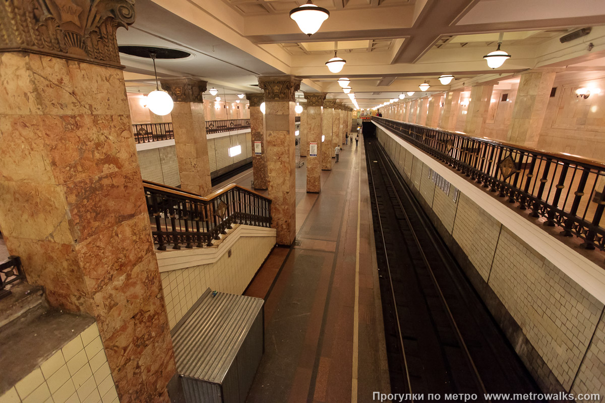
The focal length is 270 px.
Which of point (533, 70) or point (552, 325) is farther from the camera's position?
point (533, 70)

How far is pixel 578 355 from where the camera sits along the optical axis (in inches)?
152

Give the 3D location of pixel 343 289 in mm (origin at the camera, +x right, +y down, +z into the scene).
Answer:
(1040, 2266, 6816)

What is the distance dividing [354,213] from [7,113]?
11.0 meters

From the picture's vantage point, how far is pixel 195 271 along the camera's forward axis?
4566 millimetres

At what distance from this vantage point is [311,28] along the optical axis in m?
3.30

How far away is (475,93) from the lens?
431 inches

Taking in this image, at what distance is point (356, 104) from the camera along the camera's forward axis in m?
34.1

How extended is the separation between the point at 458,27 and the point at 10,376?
6315 millimetres

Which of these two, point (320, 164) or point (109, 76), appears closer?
point (109, 76)

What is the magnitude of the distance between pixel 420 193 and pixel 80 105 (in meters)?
14.4

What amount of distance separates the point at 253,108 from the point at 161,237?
36.9ft

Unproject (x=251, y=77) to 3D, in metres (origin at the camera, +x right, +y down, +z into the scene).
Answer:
(-1.63, -3.97, 8.54)

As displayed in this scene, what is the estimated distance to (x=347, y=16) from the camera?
4469mm

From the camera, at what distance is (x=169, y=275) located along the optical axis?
3.88 m

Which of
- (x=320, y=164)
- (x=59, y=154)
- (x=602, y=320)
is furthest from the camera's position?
(x=320, y=164)

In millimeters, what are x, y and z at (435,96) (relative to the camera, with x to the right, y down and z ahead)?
(8799, -6929, 17625)

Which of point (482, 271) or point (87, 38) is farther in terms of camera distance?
point (482, 271)

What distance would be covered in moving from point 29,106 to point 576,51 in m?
9.17

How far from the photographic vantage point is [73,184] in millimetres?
2070

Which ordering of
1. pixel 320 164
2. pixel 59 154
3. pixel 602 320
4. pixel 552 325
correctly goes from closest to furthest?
pixel 59 154
pixel 602 320
pixel 552 325
pixel 320 164

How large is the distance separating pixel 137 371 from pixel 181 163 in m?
6.21

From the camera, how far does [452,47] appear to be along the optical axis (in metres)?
7.59
